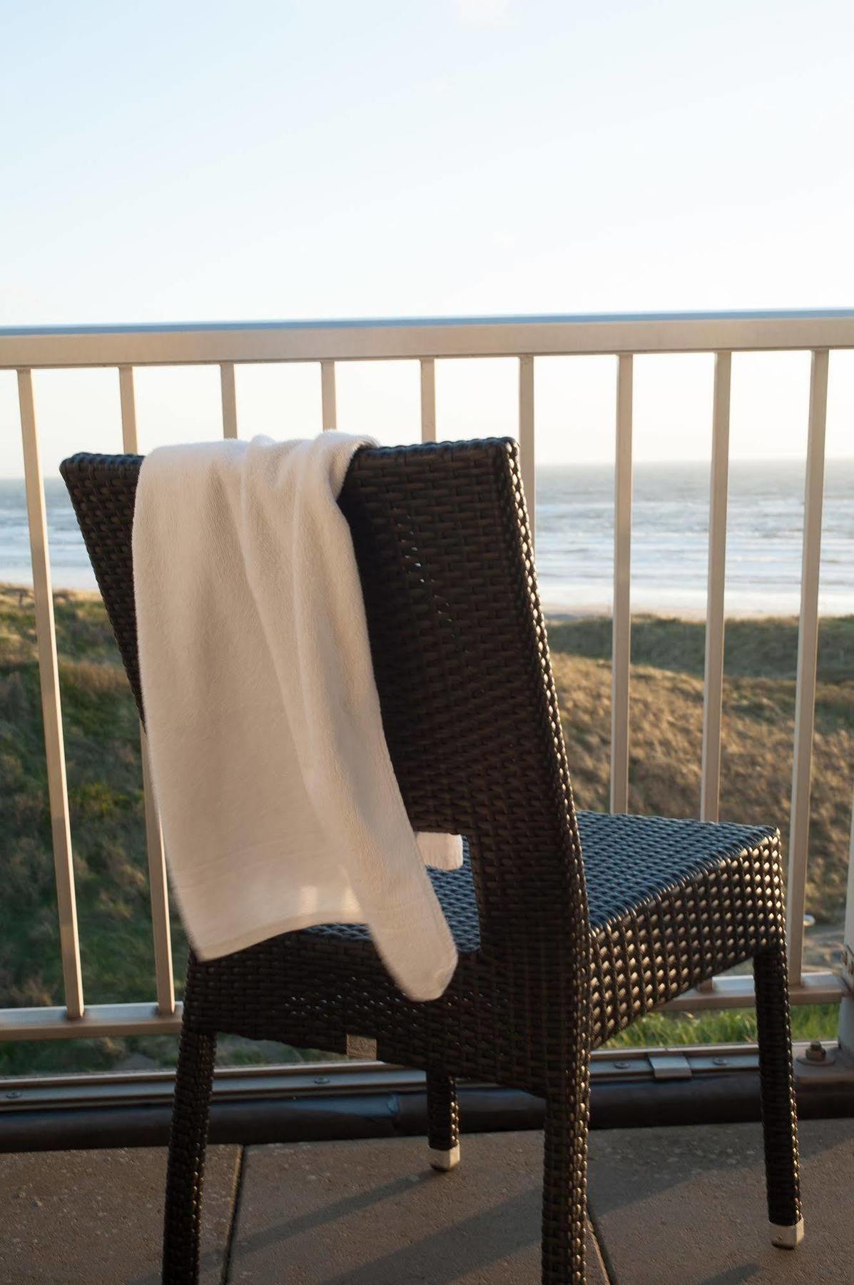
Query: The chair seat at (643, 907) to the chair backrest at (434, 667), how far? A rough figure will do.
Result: ~0.3 metres
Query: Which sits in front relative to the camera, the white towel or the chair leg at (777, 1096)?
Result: The white towel is closest.
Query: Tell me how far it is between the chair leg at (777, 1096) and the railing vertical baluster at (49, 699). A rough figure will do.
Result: Approximately 1.0 metres.
